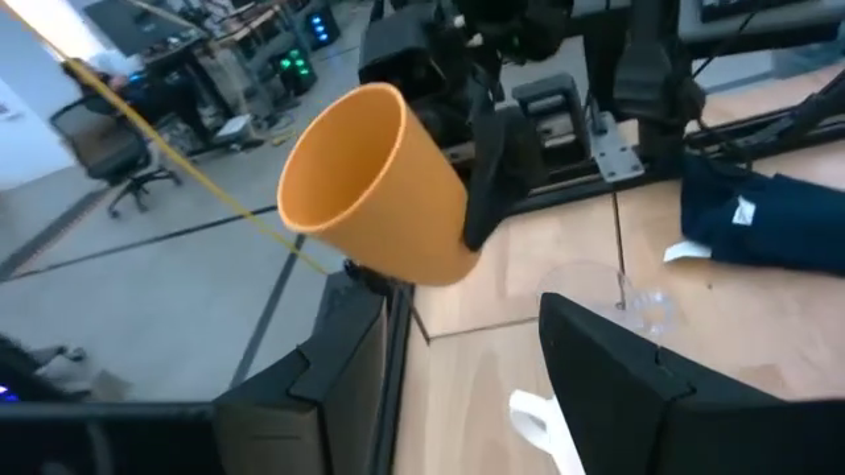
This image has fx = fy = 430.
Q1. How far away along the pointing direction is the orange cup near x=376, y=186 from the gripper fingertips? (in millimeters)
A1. 64

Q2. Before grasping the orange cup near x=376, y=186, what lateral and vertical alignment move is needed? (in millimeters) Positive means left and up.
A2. [+29, +19]

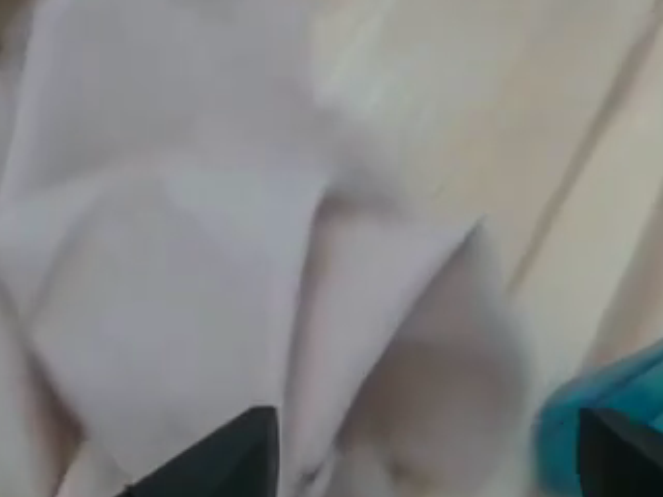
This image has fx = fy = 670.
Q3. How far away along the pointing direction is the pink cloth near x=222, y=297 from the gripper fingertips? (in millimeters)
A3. 79

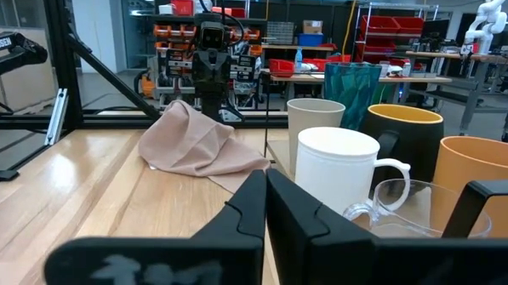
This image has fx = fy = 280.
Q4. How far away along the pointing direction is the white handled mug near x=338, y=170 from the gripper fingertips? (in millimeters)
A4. 141

